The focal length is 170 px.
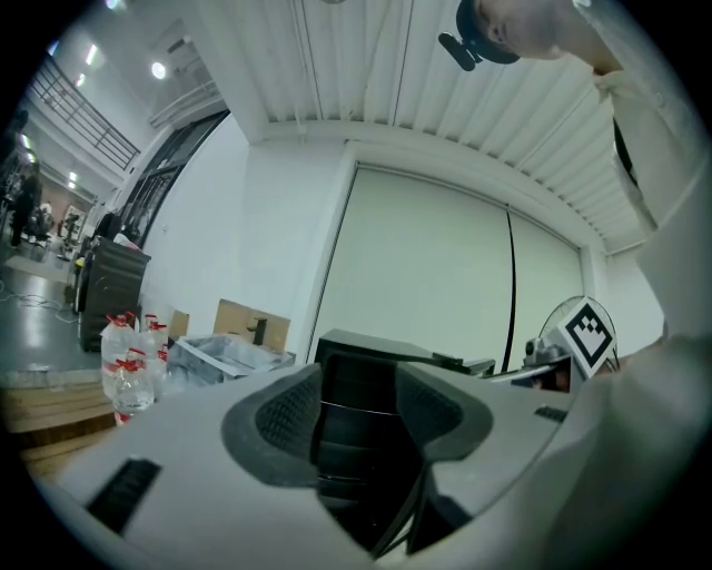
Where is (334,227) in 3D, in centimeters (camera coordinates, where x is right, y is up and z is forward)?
(-17.5, 42.1, 126.6)

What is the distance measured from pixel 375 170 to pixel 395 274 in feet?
3.593

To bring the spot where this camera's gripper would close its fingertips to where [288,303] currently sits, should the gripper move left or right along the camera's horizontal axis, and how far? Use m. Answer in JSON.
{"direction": "left", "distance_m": 0.454}

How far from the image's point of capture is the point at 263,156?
53.51 inches

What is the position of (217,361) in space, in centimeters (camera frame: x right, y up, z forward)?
(-55.7, -32.0, 52.0)

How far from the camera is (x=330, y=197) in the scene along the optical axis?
120.8 centimetres

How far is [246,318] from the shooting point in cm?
99.0

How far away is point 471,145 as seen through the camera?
1.215 metres

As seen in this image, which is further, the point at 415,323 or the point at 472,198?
the point at 472,198

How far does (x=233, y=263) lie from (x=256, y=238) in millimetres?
264

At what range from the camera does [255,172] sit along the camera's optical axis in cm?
131.1

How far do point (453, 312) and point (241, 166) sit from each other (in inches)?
96.24

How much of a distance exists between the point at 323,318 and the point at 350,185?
4.069 feet

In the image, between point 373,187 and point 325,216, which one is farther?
point 373,187

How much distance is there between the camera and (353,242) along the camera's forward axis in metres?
1.353

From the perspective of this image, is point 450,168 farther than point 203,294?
Yes

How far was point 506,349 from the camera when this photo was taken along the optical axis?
3.805 ft

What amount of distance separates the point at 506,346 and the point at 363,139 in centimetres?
236.8

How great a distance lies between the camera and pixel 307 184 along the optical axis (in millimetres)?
1259

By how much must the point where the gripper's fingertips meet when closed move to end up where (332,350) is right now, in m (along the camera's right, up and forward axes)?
(-0.070, -0.119, 0.291)

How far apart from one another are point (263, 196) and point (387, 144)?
125.4 cm

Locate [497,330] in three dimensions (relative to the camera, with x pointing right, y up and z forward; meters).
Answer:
(1.234, -0.425, 1.182)

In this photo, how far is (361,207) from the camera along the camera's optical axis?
1422 millimetres

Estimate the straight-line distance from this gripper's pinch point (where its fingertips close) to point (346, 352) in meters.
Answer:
0.318

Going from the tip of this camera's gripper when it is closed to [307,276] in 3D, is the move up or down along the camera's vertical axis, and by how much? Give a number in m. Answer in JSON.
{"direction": "up", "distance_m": 0.086}
